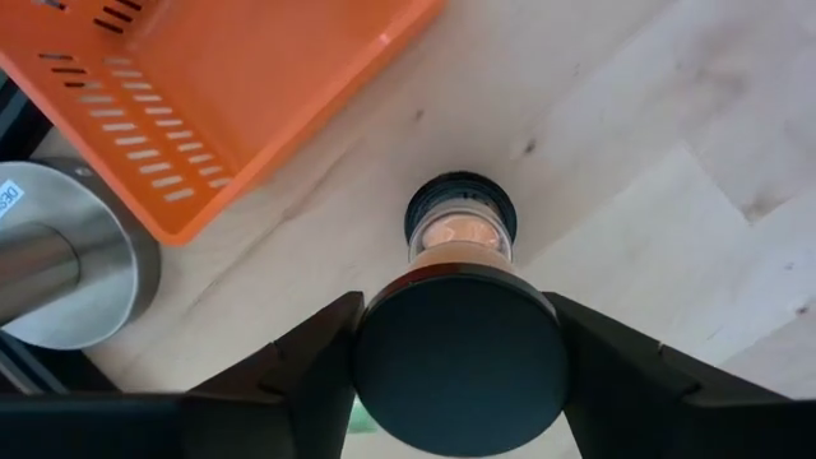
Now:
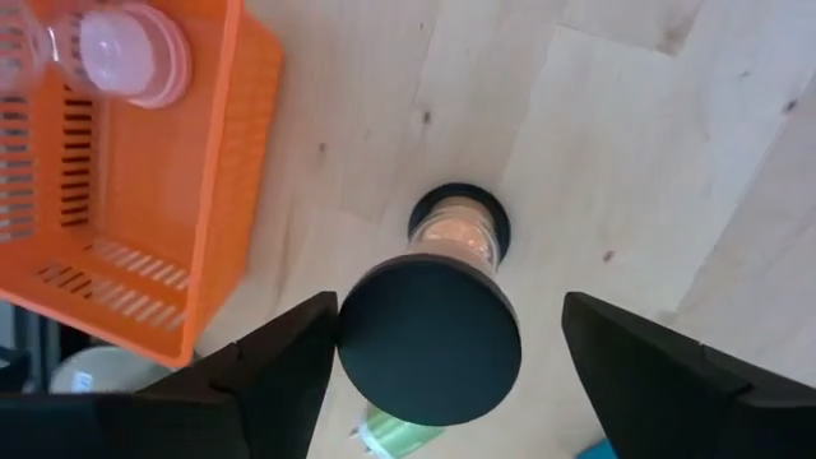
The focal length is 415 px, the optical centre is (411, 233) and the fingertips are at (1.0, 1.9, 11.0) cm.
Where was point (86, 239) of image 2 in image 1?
[109, 49]
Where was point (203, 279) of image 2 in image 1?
[246, 184]
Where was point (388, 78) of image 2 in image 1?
[519, 94]
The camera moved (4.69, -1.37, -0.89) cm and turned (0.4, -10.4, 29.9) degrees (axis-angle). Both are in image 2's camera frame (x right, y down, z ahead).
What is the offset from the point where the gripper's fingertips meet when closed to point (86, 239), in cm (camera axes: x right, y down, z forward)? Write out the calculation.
In image 1: (109, 49)
Lens distortion: small
With the camera's turn undone = (109, 49) rotated by (-0.4, 10.4, -29.9) degrees = (167, 210)
Disparity in x = 167 - 86 = 81 px
Pixels from centre = 167 - 411 = -244 px
Depth = (focal length · move right - pixels from centre · move ahead) / disparity = (415 · 4.69 - (-244) · (-0.89)) / 81 = (1946.35 - 217.16) / 81 = 1729.19 / 81 = 21.3 cm
Right of the camera ≈ -16.9 cm
Down from the camera ≈ 0.3 cm
From the fingertips = (right, down, depth) - fingertips = (-16.9, 0.3, 21.3) - (1.0, 1.9, 11.0) = (-17.9, -1.6, 10.3) cm
Between the fingers? no
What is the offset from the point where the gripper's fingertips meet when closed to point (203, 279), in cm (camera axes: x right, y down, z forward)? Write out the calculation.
In image 1: (246, 184)
Lens distortion: small
With the camera's turn undone = (246, 184) rotated by (-0.4, 10.4, -29.9) degrees = (324, 255)
Disparity in x = 324 - 203 = 121 px
Pixels from centre = 324 - 411 = -87 px
Depth = (focal length · move right - pixels from centre · move ahead) / disparity = (415 · 4.69 - (-87) · (-0.89)) / 121 = (1946.35 - 77.43) / 121 = 1868.92 / 121 = 15.4 cm
Right of the camera = (x - centre x) · depth / focal length = (203 - 411) · 15.4 / 415 = -7.7 cm
Down from the camera = (y - centre y) · depth / focal length = (279 - 233) · 15.4 / 415 = 1.7 cm
From the fingertips = (right, down, depth) - fingertips = (-7.7, 1.7, 15.4) - (1.0, 1.9, 11.0) = (-8.7, -0.2, 4.4) cm
Between the fingers? no
